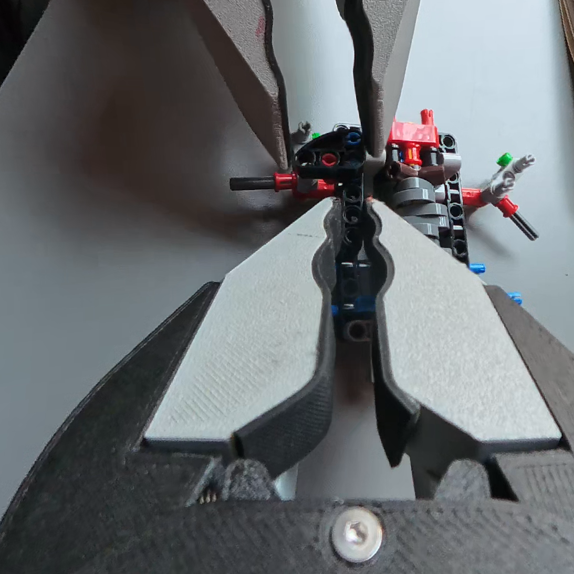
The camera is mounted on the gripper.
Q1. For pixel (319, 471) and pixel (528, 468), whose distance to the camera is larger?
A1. pixel (319, 471)

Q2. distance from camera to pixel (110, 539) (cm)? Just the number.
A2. 6.0

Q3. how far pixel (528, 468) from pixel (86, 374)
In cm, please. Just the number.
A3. 13.6

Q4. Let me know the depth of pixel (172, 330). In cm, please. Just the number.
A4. 8.9

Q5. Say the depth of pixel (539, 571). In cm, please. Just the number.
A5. 4.6

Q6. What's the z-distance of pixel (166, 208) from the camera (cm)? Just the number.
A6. 16.5

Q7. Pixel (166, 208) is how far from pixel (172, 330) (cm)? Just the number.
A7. 8.8

